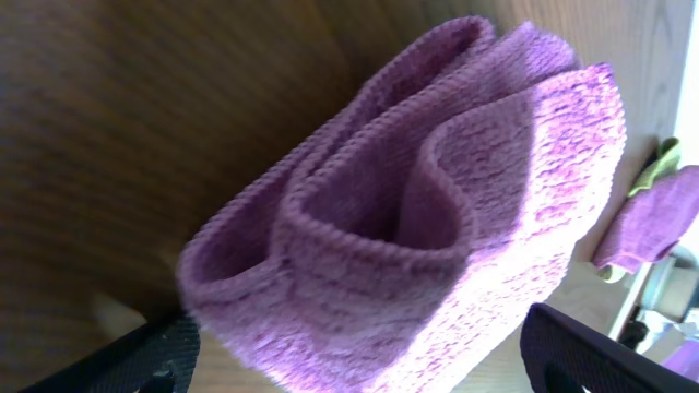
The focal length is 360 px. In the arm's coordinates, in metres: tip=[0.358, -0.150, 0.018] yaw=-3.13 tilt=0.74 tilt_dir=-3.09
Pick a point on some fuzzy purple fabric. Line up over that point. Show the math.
Fuzzy purple fabric: at (372, 265)
Going straight down, the gripper lands at: (349, 322)
Error right in the image ≈ -0.006 m (measured parallel to the ground, though from here the point appears right of the landing spot)
Error up in the image ≈ 0.028 m
Image right, in the arm's axes = (cos(yaw), sin(yaw)) = (cos(-3.13), sin(-3.13)) = (-1.000, -0.012)
Image up, in the arm's axes = (-sin(yaw), cos(yaw)) = (0.012, -1.000)
Move = error right × image right + error up × image up = -0.006 × (-1.000, -0.012) + 0.028 × (0.012, -1.000) = (0.006, -0.028) m
New position = tip + move = (0.358, -0.150) + (0.006, -0.028) = (0.364, -0.178) m
Distance to move = √(0.006² + (-0.028)²) = 0.029 m
Lined up before moving (within 0.02 m)? 0.029 ≥ 0.02, so no
